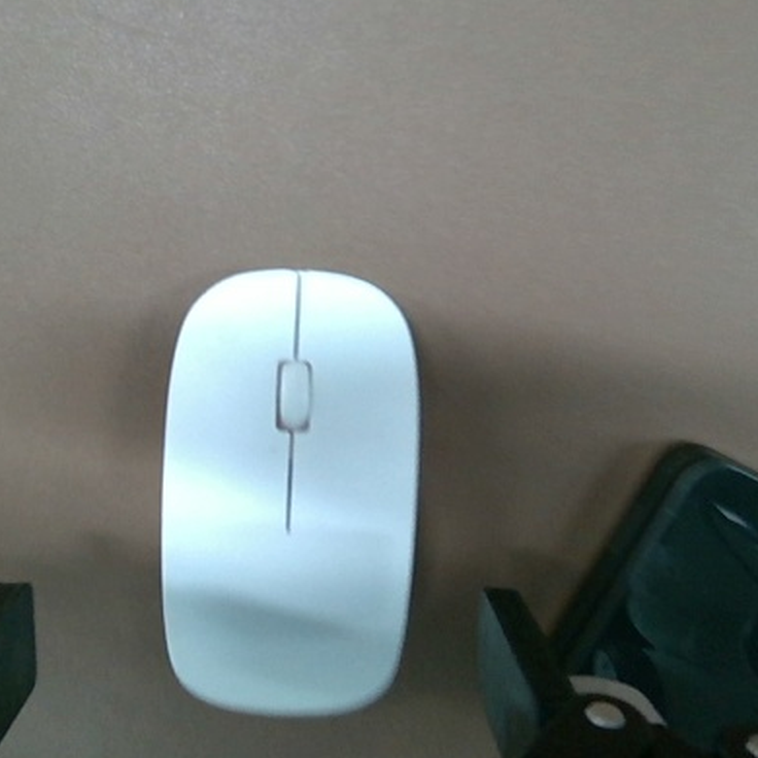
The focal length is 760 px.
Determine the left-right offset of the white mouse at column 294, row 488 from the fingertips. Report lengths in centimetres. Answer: From here, 0.8 cm to the right.
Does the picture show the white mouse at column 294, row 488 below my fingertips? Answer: No.
